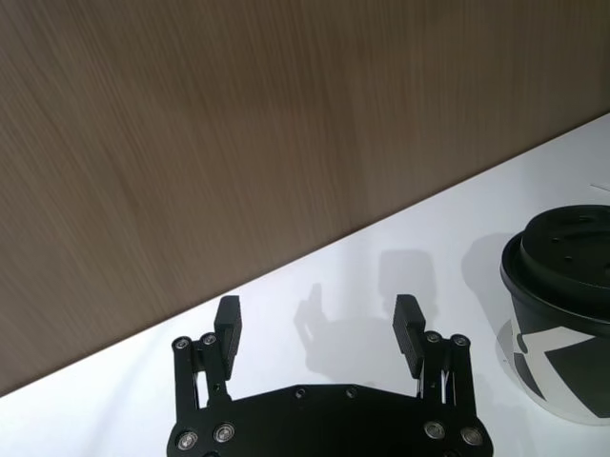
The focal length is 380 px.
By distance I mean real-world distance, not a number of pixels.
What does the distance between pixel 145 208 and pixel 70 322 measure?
131mm

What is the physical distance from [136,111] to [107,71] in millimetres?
35

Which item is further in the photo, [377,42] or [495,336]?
[377,42]

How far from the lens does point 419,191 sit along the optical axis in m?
0.488

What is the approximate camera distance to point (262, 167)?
377 millimetres

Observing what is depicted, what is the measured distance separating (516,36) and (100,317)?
567 mm

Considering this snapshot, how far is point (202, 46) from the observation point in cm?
31.1

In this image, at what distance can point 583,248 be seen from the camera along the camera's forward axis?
192mm

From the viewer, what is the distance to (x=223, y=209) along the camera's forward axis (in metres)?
0.375

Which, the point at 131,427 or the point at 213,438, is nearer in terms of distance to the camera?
the point at 213,438

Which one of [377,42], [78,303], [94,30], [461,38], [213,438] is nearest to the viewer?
[213,438]

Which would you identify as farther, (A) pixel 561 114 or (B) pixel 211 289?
(A) pixel 561 114

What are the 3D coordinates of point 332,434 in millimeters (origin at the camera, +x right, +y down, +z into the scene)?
(8, 58, 105)

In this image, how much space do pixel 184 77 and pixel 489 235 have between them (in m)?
0.338

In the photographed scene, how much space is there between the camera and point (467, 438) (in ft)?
0.341

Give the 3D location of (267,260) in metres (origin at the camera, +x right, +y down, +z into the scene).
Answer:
(-0.041, 0.034, 0.423)

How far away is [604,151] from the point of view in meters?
0.493

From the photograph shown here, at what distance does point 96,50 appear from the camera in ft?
0.918

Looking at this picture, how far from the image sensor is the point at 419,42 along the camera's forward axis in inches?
15.79

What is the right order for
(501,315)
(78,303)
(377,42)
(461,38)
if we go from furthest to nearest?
1. (461,38)
2. (377,42)
3. (78,303)
4. (501,315)

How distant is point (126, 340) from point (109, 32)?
0.282m

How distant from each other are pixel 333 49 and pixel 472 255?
24.6cm

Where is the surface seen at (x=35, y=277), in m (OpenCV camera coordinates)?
(-0.232, 0.041, 0.321)
